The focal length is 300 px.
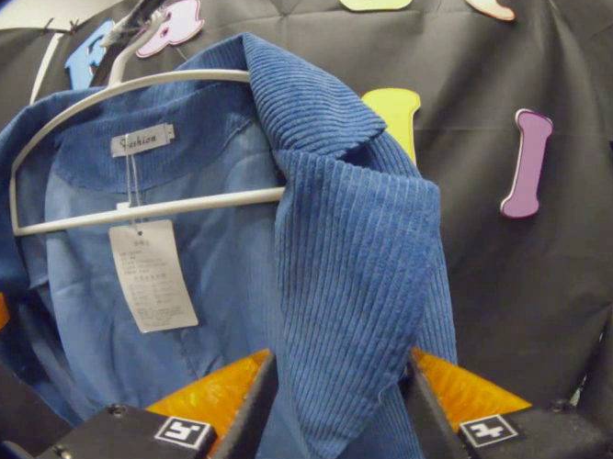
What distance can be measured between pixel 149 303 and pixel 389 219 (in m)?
0.166

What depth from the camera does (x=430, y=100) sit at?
52.9cm

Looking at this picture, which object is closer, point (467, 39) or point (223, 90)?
point (223, 90)

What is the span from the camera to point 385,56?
51.9cm

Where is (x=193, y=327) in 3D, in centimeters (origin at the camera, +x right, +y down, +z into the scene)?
(-8.2, 7.7, 18.8)

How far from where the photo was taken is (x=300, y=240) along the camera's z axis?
0.388ft

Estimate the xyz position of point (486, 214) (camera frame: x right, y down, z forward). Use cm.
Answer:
(39.2, -4.1, 56.0)

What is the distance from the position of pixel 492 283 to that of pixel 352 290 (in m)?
0.644

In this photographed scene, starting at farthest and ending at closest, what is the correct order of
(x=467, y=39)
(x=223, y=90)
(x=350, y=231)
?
(x=467, y=39)
(x=223, y=90)
(x=350, y=231)

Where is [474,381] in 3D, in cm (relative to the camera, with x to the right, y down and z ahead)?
(6.3, 6.7, 8.6)

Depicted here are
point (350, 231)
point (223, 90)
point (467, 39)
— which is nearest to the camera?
point (350, 231)

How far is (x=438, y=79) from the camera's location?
0.514 m

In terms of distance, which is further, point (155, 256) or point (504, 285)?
point (504, 285)

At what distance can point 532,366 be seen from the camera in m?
0.589

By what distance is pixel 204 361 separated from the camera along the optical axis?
18.8cm

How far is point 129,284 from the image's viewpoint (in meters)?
0.168

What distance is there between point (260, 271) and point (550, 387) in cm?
109.2

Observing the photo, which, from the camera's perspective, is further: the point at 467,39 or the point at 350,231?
the point at 467,39

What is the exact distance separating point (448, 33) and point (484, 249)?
23.31 inches

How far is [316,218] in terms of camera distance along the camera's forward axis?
112 millimetres

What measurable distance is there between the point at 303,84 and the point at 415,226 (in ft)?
0.276

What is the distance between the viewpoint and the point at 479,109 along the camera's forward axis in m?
0.518

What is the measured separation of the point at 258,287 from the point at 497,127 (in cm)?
64.4
